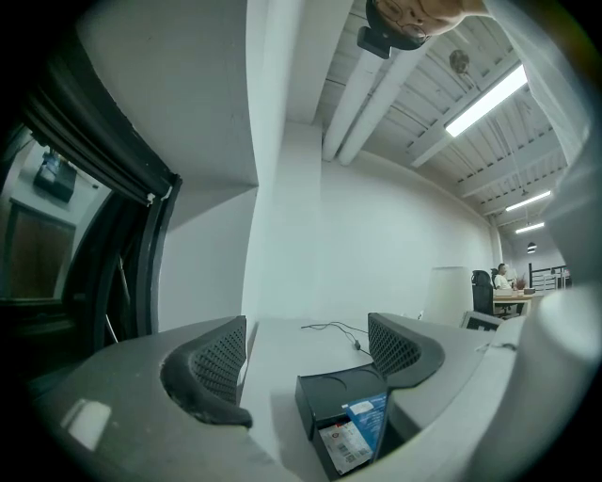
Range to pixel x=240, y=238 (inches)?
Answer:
approx. 15.0 inches
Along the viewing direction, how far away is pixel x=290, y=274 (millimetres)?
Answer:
approx. 967 millimetres
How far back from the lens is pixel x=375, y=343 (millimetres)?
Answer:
approx. 76 millimetres
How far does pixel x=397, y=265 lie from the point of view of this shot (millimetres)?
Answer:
approx. 1364 millimetres
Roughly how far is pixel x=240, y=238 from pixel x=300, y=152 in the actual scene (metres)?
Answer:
approx. 1.138 metres
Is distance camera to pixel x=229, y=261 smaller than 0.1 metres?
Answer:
no
